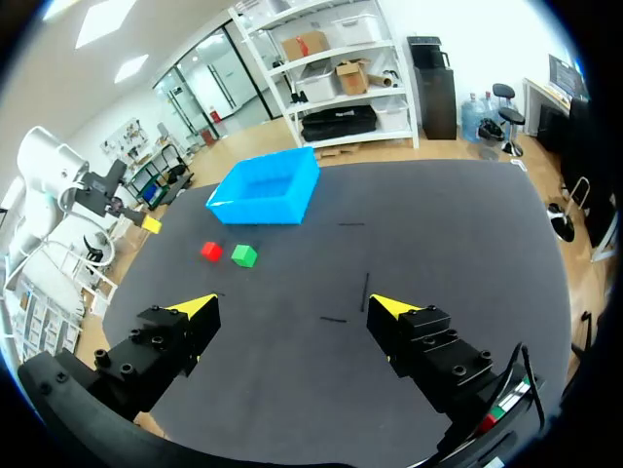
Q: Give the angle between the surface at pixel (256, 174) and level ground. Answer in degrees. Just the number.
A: 83
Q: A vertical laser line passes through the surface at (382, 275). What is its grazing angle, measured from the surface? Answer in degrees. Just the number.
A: 90
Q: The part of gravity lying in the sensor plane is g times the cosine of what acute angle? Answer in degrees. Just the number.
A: 47
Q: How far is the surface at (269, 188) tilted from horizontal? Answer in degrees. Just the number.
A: 2
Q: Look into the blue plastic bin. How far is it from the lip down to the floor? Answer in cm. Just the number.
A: 7
